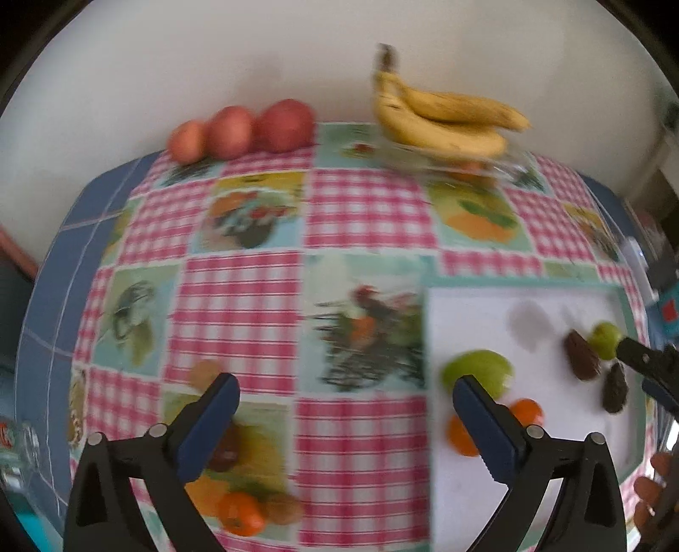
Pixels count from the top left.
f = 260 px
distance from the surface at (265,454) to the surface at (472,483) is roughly 15.9 centimetres
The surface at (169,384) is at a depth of 17.9 centimetres.
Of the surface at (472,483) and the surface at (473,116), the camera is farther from the surface at (473,116).
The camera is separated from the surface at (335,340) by 19.8 centimetres.
